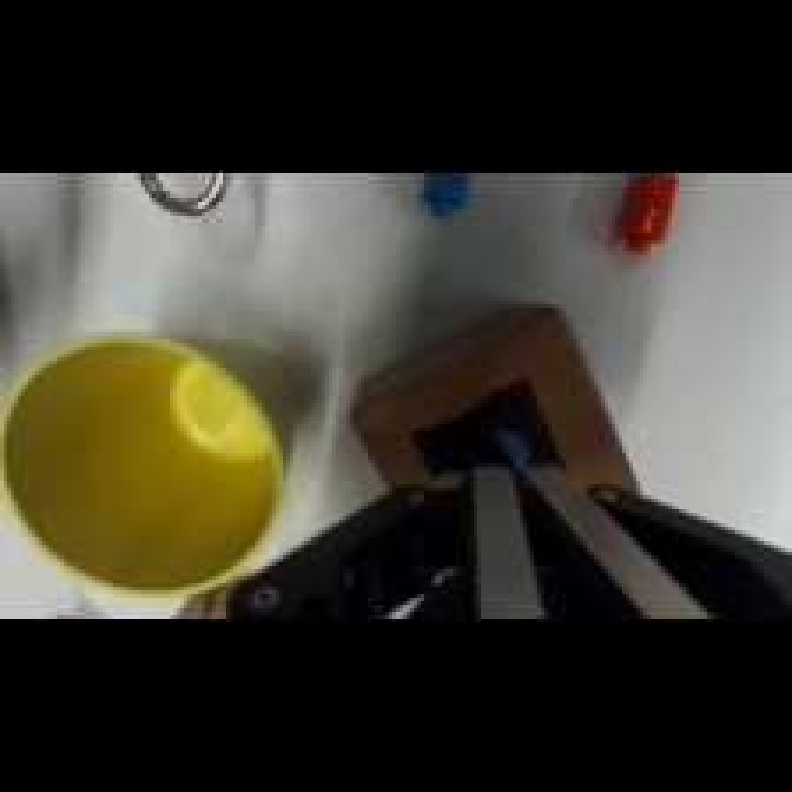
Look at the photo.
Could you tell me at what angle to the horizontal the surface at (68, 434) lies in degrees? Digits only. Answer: 85
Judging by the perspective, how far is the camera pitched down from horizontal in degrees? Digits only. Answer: 78
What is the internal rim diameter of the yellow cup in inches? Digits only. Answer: 3
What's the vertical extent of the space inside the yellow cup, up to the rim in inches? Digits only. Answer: 3
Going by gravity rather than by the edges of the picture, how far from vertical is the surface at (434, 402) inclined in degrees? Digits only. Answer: 89
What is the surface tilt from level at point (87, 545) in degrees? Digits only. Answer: 84
